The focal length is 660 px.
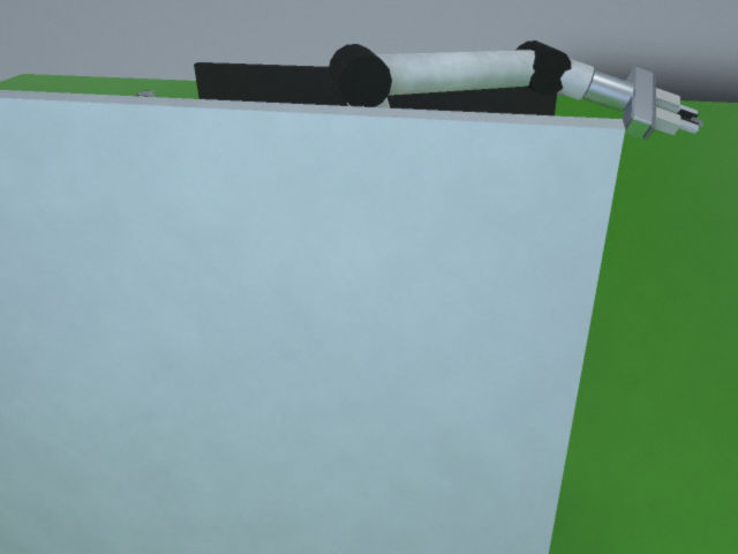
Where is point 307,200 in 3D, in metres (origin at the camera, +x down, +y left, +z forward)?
(-0.055, 0.044, 0.474)

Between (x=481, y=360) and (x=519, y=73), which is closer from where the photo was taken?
(x=481, y=360)

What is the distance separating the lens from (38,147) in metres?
0.51

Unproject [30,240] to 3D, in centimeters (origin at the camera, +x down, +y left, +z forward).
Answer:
(-3.0, 28.4, 55.4)

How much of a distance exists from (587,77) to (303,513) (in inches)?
27.13

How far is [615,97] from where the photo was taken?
0.93 meters

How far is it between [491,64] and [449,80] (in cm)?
7.3

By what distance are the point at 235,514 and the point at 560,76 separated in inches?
27.94

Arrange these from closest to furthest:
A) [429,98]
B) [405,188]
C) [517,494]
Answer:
[405,188], [517,494], [429,98]

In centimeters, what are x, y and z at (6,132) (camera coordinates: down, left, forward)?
(-11.0, 27.7, 50.5)

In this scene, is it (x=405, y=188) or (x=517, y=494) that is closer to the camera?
(x=405, y=188)

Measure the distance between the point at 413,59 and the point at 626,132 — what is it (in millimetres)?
328

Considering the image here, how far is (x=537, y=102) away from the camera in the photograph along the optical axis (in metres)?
1.42

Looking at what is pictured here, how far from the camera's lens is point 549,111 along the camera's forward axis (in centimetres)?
142.1

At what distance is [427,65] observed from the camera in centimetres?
82.1

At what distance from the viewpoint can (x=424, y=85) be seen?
830mm

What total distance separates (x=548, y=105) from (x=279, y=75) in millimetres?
606

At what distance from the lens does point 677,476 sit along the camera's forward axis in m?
1.88

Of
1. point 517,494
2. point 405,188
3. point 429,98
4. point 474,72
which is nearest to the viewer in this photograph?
point 405,188

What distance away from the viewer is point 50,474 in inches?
28.27

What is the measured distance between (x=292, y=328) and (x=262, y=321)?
26 millimetres

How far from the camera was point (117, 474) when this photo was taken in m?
0.69
